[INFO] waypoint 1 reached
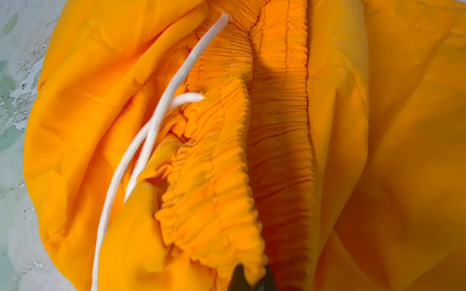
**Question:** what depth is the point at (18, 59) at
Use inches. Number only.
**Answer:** 12.3

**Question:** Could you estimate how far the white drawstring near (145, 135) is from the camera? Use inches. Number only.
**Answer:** 6.1

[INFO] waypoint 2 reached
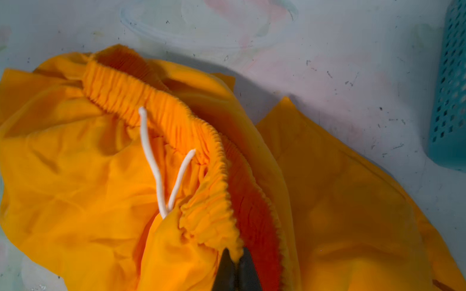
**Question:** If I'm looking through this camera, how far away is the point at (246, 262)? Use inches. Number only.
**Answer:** 3.3

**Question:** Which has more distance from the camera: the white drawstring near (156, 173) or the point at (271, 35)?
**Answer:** point at (271, 35)

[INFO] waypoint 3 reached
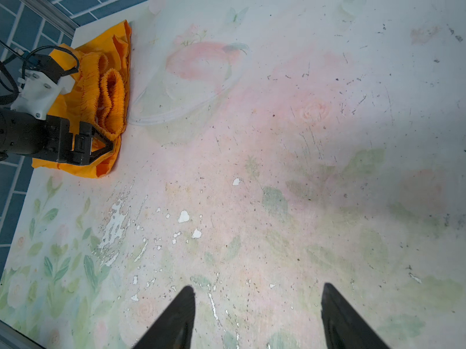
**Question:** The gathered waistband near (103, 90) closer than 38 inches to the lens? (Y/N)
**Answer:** Y

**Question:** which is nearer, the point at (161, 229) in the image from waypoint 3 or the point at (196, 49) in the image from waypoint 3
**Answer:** point at (161, 229) in the image from waypoint 3

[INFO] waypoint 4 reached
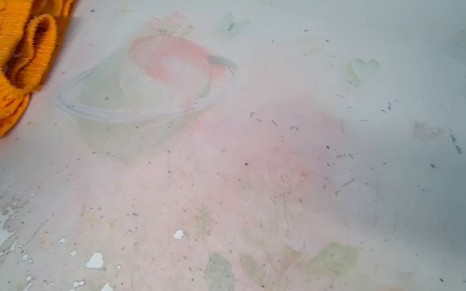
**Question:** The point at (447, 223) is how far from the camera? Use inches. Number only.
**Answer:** 10.8

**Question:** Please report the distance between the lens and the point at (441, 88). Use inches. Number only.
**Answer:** 13.1

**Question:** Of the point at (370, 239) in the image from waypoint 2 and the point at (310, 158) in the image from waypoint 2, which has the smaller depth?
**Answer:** point at (370, 239) in the image from waypoint 2

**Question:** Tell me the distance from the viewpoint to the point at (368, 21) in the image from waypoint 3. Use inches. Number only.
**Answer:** 10.0

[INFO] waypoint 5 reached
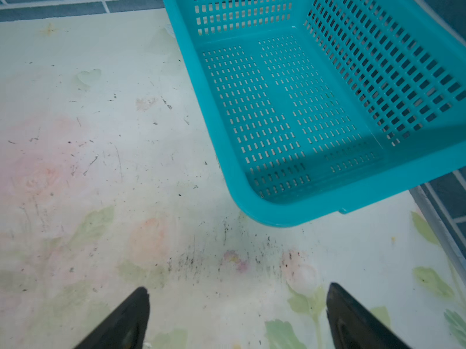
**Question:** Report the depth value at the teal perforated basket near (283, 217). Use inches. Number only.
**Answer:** 4.7

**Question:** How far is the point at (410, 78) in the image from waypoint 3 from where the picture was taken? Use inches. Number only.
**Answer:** 8.5

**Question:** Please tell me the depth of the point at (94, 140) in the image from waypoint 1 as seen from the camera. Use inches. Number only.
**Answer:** 6.7

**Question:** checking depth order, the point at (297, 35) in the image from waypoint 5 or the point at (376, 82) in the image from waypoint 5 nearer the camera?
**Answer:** point at (376, 82) in the image from waypoint 5

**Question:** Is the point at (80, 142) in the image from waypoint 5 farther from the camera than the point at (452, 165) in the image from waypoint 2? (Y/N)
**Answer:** Y

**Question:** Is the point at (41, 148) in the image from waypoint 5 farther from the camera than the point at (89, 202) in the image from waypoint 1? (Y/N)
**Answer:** Y

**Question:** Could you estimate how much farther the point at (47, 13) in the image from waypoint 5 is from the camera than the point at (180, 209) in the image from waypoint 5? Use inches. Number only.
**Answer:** 5.9

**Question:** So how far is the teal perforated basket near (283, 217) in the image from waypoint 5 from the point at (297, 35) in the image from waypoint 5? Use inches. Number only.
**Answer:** 14.2

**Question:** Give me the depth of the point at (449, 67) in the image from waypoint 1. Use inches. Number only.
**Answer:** 6.7

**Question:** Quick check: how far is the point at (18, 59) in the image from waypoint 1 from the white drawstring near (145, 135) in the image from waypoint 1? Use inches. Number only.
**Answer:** 10.3

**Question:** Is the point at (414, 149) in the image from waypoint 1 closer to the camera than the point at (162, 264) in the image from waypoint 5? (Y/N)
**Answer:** Y

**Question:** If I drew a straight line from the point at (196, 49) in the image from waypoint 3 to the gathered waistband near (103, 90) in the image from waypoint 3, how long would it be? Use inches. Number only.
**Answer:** 7.6

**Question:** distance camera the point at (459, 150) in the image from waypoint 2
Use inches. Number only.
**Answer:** 6.8

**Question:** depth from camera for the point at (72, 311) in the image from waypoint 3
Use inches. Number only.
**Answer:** 14.9

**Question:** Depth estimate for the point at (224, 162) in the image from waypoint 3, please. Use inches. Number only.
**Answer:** 12.0

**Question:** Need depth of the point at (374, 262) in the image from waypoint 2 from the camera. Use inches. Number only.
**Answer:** 6.5

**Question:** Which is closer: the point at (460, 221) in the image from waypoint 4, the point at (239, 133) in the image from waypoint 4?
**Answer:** point at (460, 221) in the image from waypoint 4

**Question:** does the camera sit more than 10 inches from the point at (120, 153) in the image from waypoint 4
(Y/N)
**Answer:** Y

